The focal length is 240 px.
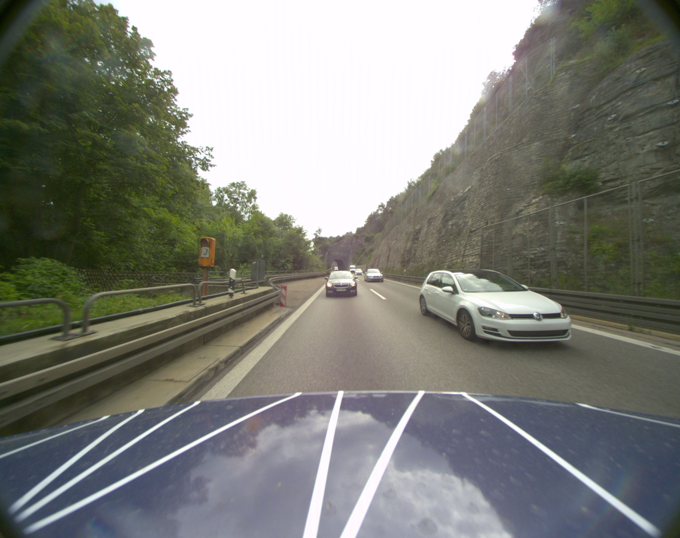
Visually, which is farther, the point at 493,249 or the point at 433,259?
the point at 433,259

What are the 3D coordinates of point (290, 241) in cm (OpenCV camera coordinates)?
(-763, -449, 3568)

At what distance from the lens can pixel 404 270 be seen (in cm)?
2553

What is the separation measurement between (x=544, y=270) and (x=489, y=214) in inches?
188

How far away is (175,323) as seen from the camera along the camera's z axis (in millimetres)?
3741

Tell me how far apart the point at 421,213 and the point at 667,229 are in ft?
74.1

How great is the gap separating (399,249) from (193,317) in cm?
3350

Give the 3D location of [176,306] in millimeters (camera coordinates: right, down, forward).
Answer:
(-4450, 929, 6465)

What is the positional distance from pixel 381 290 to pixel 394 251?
73.1 ft

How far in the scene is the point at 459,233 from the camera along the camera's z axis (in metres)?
17.4

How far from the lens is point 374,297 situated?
13354 mm

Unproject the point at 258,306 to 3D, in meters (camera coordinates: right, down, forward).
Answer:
(-2.30, 0.98, 6.66)

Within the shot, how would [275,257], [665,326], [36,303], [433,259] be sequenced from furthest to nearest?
1. [275,257]
2. [433,259]
3. [665,326]
4. [36,303]

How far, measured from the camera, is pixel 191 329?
400 centimetres

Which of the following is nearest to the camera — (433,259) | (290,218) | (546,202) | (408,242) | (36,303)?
(36,303)

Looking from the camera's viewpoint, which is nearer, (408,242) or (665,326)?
(665,326)

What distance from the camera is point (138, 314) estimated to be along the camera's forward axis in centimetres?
560

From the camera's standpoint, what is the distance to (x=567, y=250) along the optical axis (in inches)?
420

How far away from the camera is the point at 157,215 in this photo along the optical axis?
14621 mm

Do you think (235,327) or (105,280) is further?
(105,280)

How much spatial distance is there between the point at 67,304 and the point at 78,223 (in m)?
4.85

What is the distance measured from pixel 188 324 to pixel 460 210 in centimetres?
2009

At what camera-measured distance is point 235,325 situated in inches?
207
